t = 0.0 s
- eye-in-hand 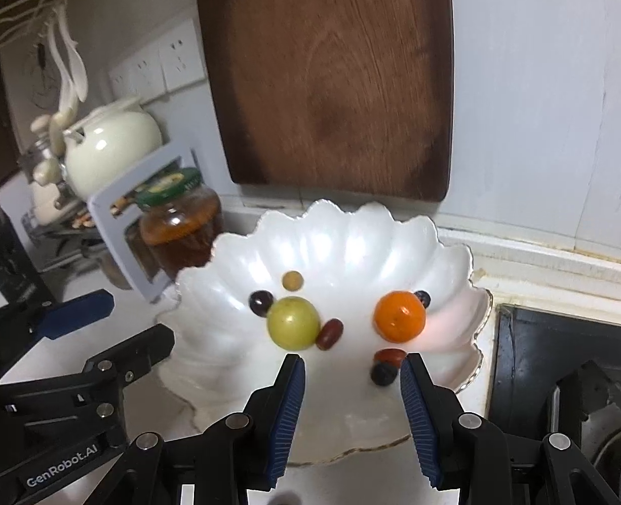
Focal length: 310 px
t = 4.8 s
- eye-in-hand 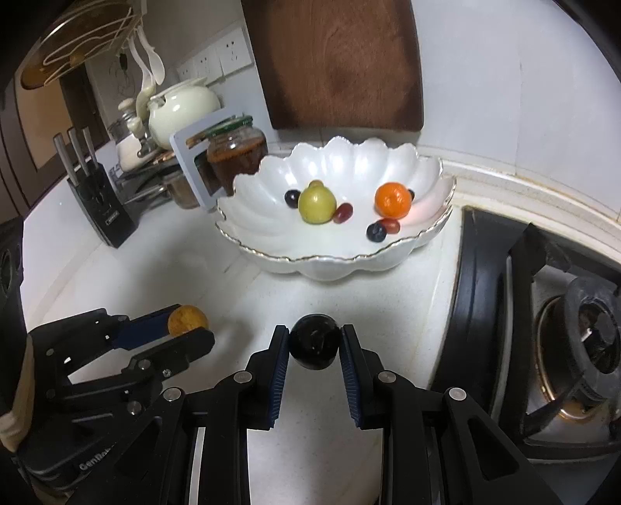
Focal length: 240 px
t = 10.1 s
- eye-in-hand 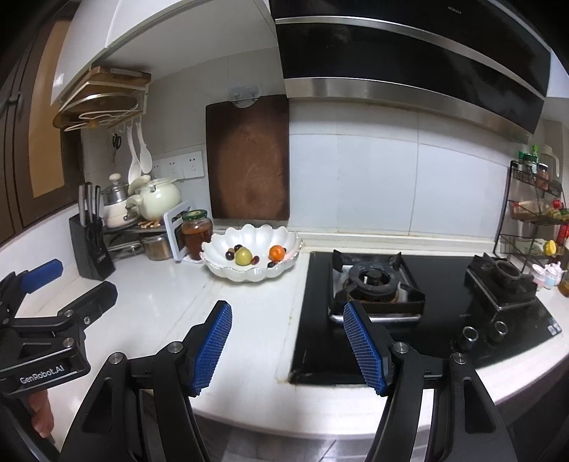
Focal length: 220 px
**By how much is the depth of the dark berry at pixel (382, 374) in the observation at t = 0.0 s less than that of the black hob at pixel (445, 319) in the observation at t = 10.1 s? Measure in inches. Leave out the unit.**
5.5

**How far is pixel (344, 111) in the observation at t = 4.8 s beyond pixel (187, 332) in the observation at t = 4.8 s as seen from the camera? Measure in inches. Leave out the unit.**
7.3

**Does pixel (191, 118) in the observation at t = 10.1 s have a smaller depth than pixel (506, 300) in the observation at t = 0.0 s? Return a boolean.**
false

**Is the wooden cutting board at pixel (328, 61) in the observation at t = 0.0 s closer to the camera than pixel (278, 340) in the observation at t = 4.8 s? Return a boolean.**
false

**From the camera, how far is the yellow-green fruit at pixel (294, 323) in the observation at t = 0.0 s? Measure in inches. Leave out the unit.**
10.2

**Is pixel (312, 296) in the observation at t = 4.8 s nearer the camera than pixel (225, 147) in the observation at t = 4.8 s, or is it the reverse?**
pixel (312, 296) in the observation at t = 4.8 s

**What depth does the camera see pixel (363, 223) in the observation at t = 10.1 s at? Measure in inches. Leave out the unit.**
26.9

